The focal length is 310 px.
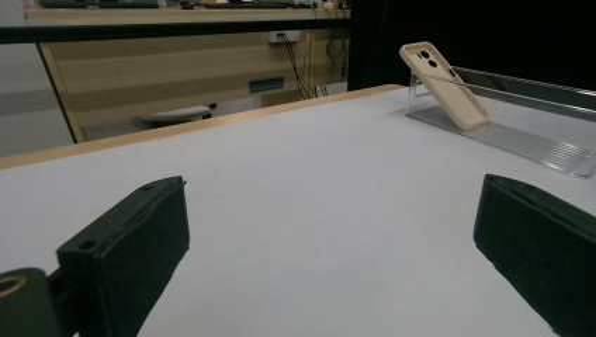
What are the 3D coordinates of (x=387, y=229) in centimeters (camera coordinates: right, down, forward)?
(7.5, 5.2, 25.7)

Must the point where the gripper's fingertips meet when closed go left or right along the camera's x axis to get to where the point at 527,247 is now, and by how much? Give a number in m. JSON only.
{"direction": "right", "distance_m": 0.048}

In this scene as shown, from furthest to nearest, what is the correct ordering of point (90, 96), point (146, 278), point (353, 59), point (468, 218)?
point (353, 59)
point (90, 96)
point (468, 218)
point (146, 278)

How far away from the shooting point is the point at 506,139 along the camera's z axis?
1.384ft

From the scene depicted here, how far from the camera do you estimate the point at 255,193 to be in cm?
30.6

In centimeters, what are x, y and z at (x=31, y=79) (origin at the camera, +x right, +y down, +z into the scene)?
(-96.1, -32.2, 108.9)

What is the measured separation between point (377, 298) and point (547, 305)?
0.447 feet

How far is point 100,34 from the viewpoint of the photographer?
90.8cm

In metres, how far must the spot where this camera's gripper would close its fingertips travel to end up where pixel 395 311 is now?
0.12

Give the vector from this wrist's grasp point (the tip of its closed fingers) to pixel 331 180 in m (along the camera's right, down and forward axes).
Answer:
(0.025, 0.005, 0.214)

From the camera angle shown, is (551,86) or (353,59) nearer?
(551,86)

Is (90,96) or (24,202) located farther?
(90,96)

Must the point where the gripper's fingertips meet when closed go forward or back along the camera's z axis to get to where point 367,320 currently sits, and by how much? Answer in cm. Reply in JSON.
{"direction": "forward", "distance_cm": 7.0}

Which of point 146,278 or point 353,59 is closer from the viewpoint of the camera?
point 146,278

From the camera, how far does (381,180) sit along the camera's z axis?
12.91 inches

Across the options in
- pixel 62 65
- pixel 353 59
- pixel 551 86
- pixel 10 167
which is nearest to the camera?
pixel 10 167

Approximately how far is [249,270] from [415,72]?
40.9 centimetres

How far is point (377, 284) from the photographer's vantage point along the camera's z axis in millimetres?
208

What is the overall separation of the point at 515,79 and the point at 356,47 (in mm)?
1247

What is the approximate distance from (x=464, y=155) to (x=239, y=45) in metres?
1.33

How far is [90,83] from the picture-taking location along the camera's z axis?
1211mm

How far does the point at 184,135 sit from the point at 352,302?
335 mm

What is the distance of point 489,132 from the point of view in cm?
44.2

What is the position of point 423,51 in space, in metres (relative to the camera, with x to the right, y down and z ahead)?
(0.213, -0.200, 0.518)

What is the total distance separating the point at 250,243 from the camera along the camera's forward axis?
0.24 metres

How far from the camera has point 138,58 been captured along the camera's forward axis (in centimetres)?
126.3
